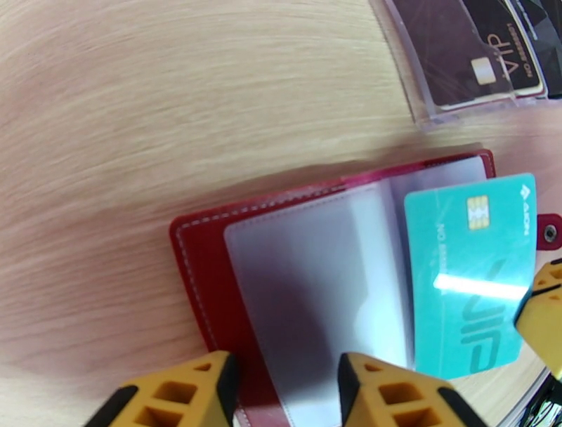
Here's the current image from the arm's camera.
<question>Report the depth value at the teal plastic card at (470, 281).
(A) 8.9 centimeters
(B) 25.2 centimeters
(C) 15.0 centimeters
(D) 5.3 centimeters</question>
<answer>A</answer>
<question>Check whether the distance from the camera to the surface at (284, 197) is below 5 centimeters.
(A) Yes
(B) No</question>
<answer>B</answer>
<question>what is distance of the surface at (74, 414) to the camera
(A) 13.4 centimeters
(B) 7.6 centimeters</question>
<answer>B</answer>
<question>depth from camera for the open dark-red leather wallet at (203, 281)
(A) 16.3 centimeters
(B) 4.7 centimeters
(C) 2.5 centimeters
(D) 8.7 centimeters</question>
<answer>D</answer>
